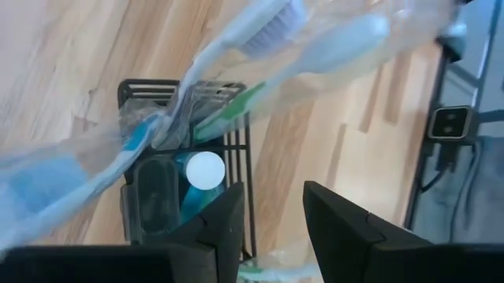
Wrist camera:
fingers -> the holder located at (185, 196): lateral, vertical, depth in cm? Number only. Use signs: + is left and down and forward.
[+4.9, +2.3, +3.1]

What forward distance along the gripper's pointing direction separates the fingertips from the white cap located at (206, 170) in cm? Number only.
3.3

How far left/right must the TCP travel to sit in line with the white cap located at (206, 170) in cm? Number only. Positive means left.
+3.7

